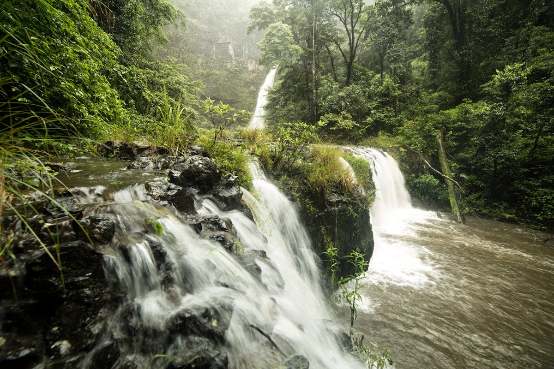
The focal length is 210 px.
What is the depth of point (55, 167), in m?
2.52
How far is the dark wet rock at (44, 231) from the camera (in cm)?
135.1
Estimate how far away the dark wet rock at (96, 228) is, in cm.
153.2
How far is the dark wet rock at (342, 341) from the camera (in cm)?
236.1
